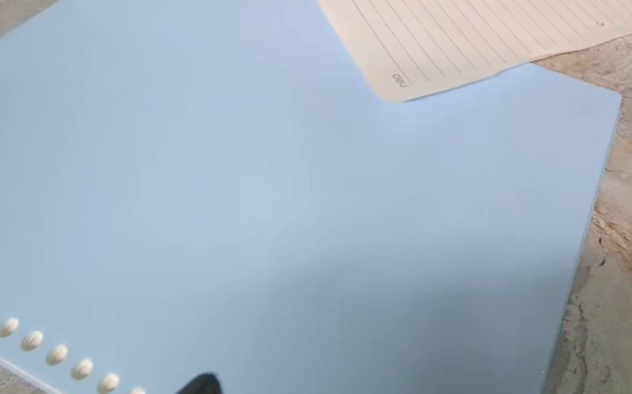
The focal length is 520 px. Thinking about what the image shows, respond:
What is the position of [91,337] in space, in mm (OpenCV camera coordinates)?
(-65, 38, 200)

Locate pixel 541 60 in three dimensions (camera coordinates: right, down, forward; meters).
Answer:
(0.111, -0.062, 0.239)

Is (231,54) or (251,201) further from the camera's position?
(231,54)

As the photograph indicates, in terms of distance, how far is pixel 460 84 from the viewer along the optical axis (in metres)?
0.236

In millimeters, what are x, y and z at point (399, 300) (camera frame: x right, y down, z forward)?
(30, 33, 189)

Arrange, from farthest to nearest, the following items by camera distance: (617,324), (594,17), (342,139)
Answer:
(594,17), (342,139), (617,324)

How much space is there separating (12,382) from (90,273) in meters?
0.033

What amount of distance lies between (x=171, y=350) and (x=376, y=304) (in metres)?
0.064

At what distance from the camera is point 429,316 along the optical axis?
0.607 feet

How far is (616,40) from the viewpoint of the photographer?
240 mm

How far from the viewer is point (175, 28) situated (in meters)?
0.274

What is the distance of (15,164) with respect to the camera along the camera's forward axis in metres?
0.241

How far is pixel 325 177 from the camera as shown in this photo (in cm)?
21.9

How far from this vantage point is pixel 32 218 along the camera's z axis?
227 millimetres

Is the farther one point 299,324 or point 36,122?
point 36,122

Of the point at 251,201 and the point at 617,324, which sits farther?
the point at 251,201

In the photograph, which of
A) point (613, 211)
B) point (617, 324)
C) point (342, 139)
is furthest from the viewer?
point (342, 139)

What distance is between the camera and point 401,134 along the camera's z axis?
0.738 feet

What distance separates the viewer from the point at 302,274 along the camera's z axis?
20.0 centimetres

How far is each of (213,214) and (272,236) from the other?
2.4cm

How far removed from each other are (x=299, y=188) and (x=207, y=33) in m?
0.099

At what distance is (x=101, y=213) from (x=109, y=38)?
0.302 feet

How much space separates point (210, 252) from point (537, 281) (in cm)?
11.7
